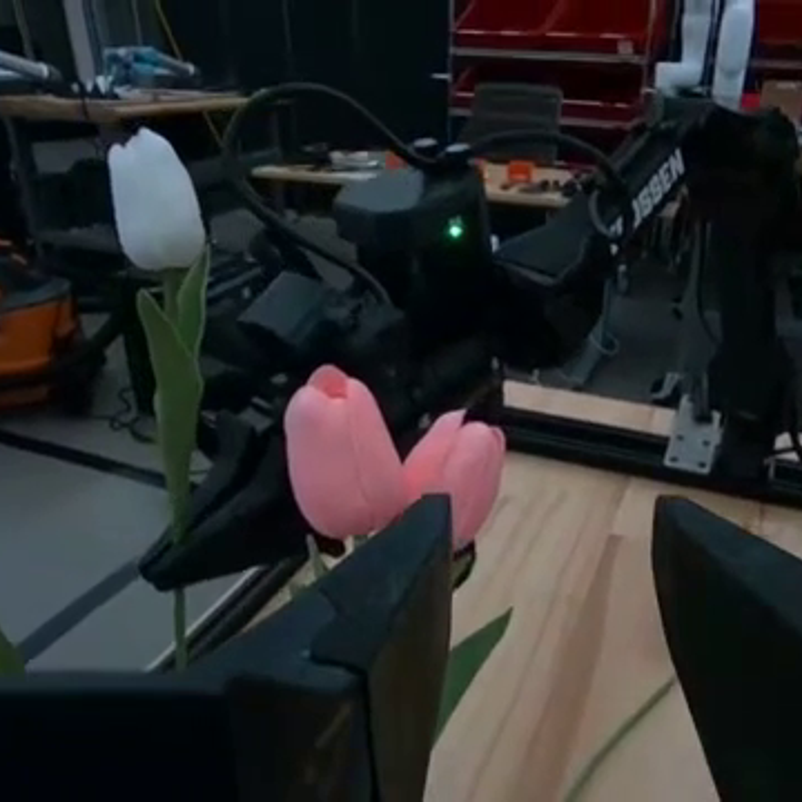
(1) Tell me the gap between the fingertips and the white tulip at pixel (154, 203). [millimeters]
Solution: About 214mm.
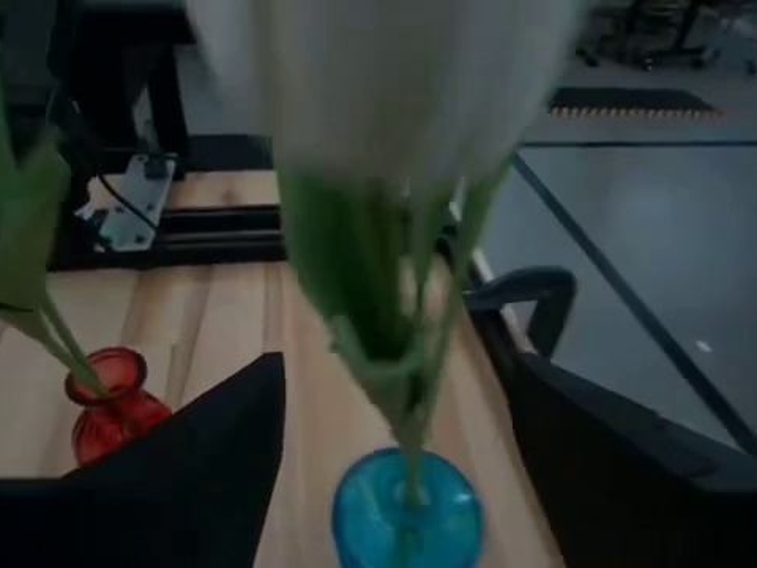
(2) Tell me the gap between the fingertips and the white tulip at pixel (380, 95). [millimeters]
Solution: About 57mm.
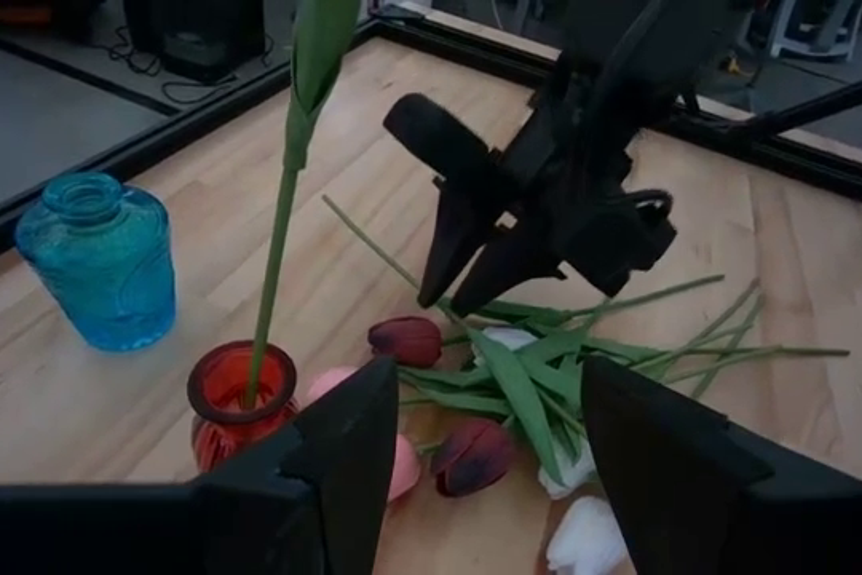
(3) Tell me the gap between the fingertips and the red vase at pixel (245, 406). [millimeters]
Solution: About 125mm.
